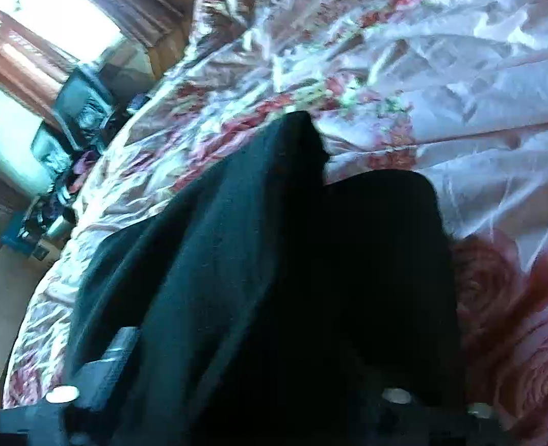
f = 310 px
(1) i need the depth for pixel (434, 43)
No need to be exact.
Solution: approximately 24 cm
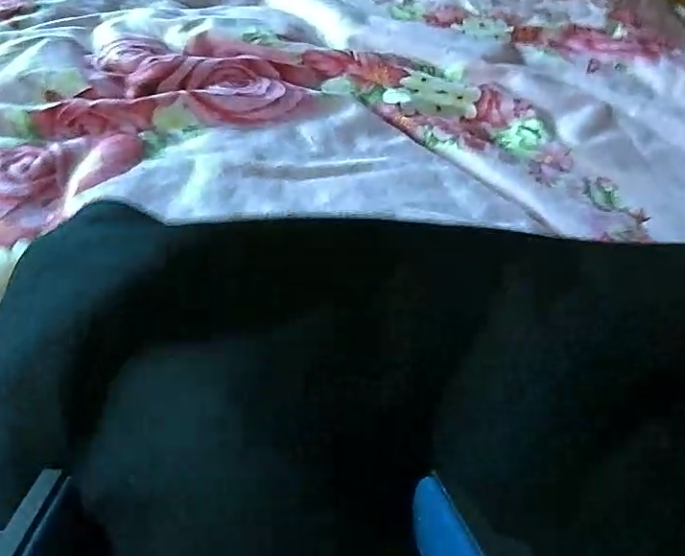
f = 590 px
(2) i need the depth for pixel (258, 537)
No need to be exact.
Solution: approximately 11 cm
